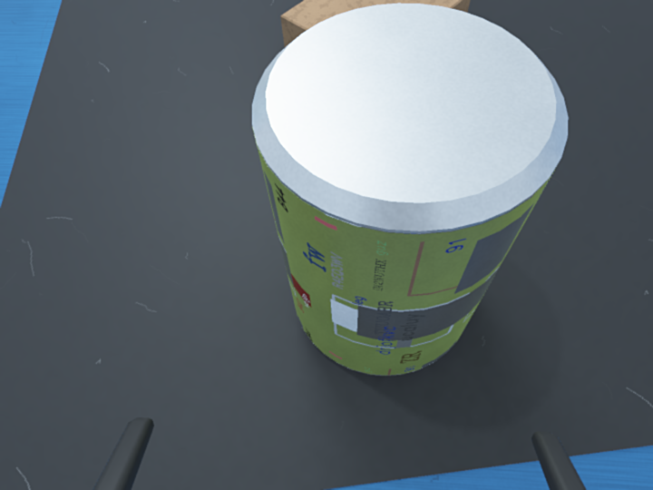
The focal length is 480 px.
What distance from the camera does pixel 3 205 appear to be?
237mm

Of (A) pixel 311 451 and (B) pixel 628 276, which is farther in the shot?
(B) pixel 628 276

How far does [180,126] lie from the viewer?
261 millimetres

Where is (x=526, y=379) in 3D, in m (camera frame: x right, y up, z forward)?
(0.077, -0.052, 0.183)

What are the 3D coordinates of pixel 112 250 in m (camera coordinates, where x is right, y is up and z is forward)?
(-0.099, -0.003, 0.221)

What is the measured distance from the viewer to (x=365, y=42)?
11.9 centimetres

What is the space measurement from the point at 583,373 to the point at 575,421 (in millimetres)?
19

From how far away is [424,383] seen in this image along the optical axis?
0.602 ft

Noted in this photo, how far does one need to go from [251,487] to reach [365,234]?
11.6 cm

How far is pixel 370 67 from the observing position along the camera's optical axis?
0.114 m

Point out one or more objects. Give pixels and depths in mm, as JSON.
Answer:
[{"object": "can", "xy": [402, 173], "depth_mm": 97}]

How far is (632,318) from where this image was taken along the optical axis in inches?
7.62

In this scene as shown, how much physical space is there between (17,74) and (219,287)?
0.205m

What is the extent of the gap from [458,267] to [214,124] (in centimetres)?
19.0

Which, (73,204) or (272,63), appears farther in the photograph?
(73,204)

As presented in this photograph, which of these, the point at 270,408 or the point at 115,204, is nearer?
the point at 270,408

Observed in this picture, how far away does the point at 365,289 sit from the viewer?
0.120 m

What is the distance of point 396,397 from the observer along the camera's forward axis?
18.1 cm
